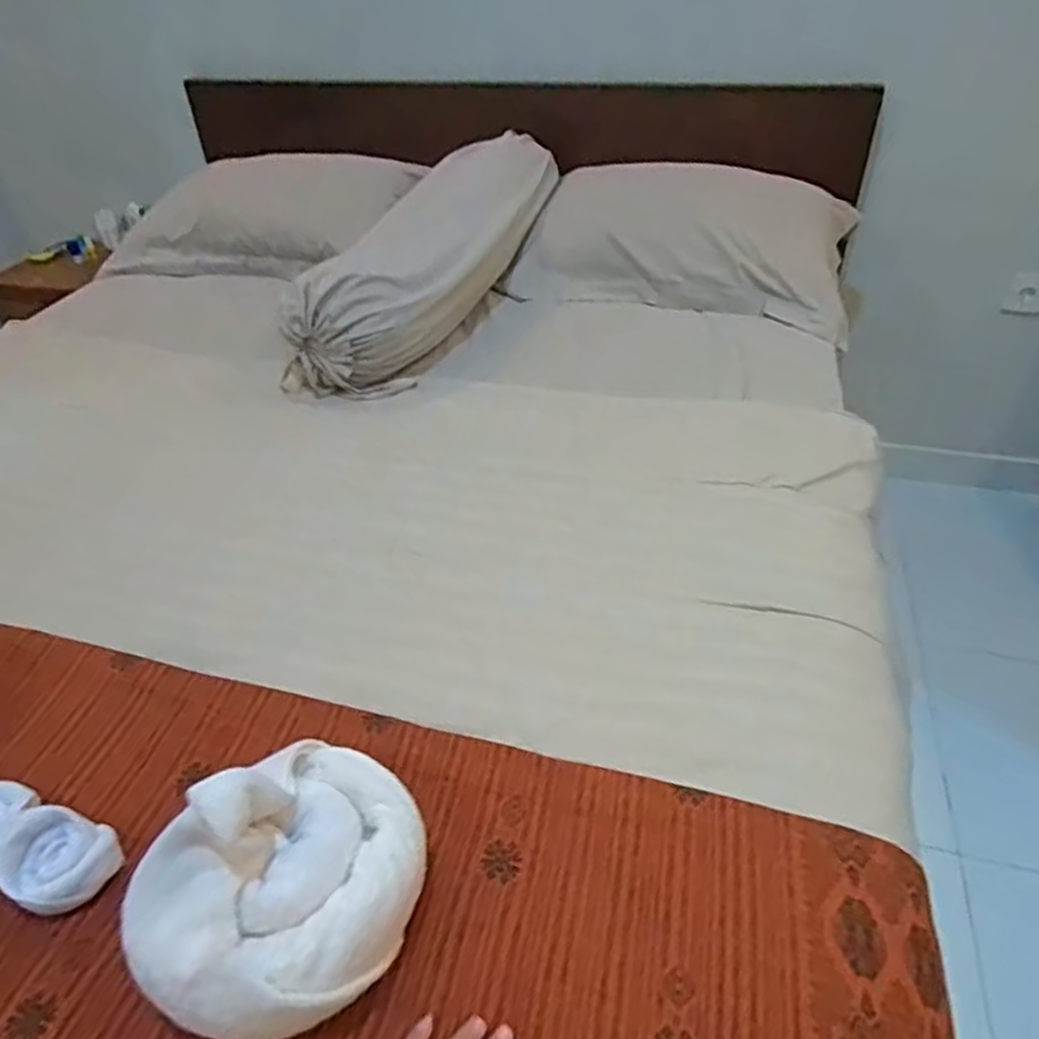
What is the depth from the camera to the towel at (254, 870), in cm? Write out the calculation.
Opposite edges: (126, 889), (422, 889)
Real size across the view ~ 21.1 cm
Size in the image = 422 - 126 = 296 px
Focal length ~ 730 px
Depth = focal length * real size / size in the image = 730 * 21.1 / 296 = 52.0 cm
